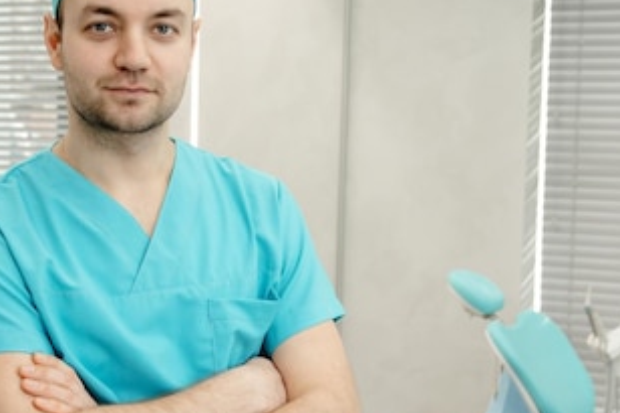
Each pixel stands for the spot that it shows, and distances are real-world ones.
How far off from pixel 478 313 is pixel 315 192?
5.05 feet

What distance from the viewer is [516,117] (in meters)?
5.05

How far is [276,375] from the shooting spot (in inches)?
62.2

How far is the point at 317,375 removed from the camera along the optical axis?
5.24ft

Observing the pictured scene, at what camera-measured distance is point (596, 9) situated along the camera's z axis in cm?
512

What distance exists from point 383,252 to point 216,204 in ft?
12.4

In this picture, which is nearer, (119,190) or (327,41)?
(119,190)

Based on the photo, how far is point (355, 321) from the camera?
542 cm

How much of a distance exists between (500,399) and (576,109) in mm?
1746

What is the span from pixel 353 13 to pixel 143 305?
4.01 metres

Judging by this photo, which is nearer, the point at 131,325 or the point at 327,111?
the point at 131,325

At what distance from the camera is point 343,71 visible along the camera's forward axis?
5288mm

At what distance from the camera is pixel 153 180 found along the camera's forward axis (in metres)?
1.58

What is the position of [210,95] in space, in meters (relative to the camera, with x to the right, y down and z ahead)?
(-0.42, -0.47, 5.31)

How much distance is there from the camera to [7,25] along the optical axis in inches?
230

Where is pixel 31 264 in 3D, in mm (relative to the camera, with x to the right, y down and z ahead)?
(-324, 68, 1444)

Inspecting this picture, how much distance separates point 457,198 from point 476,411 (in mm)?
879

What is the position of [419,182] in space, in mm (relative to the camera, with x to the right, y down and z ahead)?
(458, -101, 5256)

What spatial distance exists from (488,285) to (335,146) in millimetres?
1481

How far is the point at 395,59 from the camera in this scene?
5277mm

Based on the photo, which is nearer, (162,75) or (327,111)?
(162,75)
